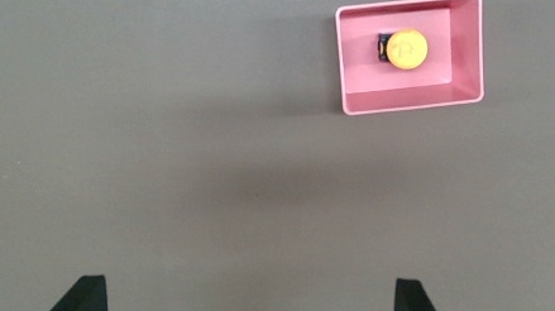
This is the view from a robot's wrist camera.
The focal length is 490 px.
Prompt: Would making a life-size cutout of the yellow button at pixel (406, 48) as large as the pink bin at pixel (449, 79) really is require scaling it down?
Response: no

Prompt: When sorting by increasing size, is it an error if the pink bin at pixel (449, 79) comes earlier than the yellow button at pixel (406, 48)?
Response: yes

